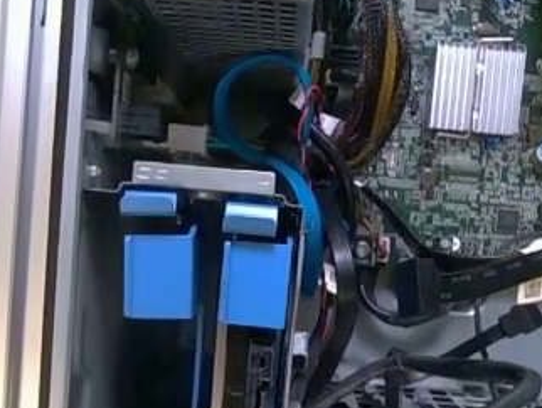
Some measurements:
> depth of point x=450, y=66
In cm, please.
Roughly 33.5 cm.
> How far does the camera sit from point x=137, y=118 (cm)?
Roughly 22.3 cm.
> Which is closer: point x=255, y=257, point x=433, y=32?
Point x=255, y=257.
